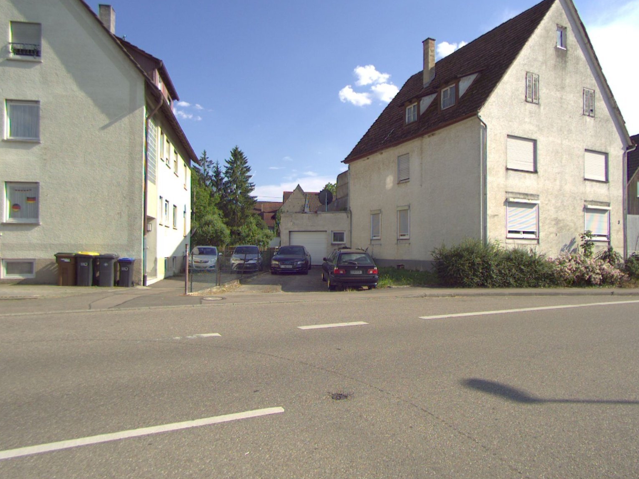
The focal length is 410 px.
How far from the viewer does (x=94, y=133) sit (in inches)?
547

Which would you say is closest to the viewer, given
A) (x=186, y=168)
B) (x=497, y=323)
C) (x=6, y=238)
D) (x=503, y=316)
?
(x=497, y=323)

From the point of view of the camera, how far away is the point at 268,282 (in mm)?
16294

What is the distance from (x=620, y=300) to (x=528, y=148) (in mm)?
8653

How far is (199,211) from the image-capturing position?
71039 millimetres

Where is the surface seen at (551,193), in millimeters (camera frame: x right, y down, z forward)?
(10415, -1994, 18864)

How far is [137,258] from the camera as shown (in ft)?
46.2

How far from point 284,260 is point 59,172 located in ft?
33.9

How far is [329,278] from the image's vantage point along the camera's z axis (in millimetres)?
14799

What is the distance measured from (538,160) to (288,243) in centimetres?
1447

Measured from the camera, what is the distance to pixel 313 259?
26051 millimetres

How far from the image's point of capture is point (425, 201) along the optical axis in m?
19.3

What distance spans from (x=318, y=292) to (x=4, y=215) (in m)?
11.0

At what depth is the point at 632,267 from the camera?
16.8 metres

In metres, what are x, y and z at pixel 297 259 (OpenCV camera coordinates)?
(-1.10, 0.97, 20.51)

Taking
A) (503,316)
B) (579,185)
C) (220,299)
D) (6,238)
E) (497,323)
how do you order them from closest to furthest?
(497,323) < (503,316) < (220,299) < (6,238) < (579,185)

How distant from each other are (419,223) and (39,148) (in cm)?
1569

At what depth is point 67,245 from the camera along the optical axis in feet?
44.9

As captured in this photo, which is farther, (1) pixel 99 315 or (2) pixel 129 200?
(2) pixel 129 200

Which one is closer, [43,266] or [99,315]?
[99,315]

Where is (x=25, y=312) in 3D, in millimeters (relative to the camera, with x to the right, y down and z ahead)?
(-5941, 1421, 8017)

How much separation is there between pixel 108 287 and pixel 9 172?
5.42 m

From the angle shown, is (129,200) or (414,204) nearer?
(129,200)
